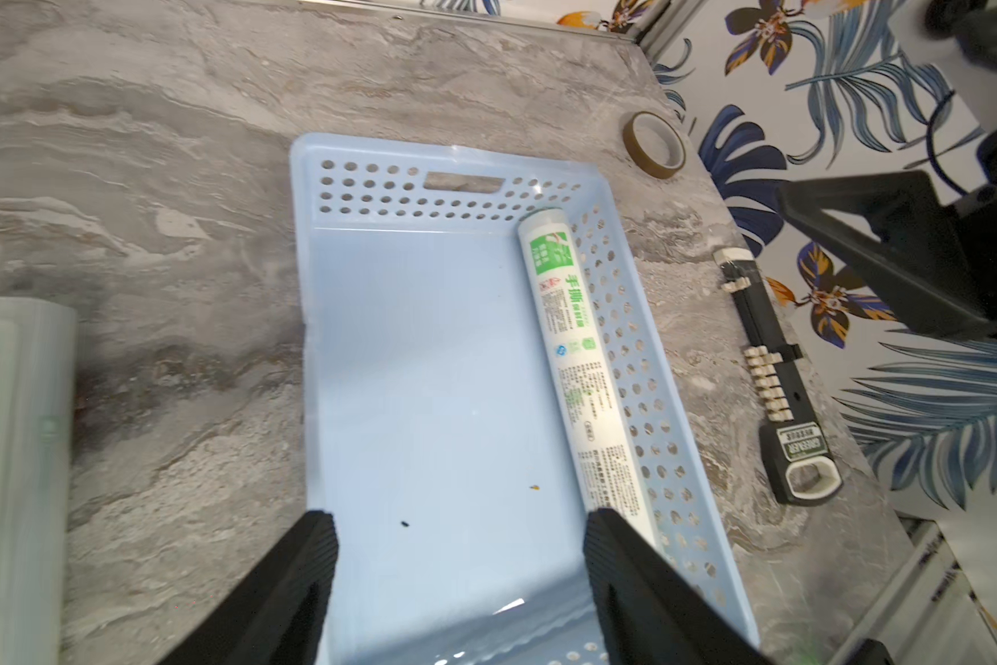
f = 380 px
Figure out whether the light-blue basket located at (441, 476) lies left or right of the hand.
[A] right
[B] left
B
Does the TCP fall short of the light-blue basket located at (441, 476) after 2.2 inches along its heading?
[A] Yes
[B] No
A
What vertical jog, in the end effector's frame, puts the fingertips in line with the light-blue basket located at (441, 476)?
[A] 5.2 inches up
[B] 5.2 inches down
B
